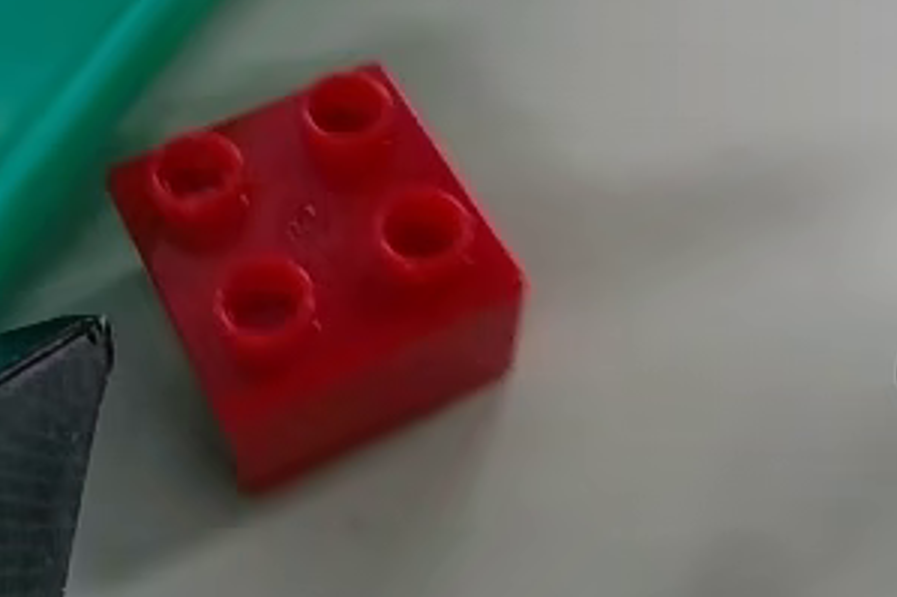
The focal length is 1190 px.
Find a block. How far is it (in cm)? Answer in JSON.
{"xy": [340, 286], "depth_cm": 11.3}
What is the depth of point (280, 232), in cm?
11.5
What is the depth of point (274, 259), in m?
0.111
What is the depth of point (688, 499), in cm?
11.6
